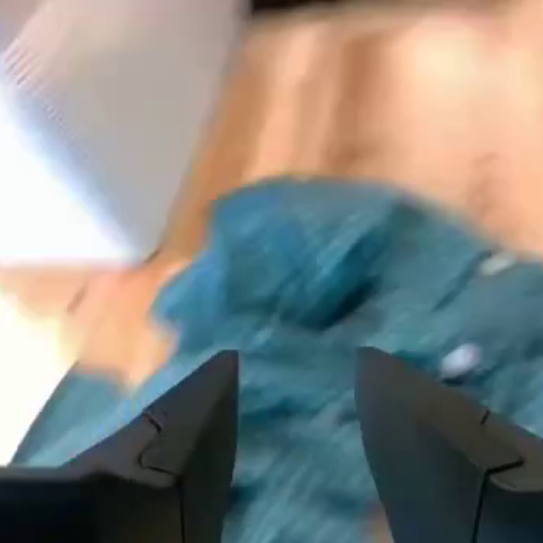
How far would my fingertips travel in a straight line to get to the blue-grey garment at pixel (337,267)?
16.4 centimeters
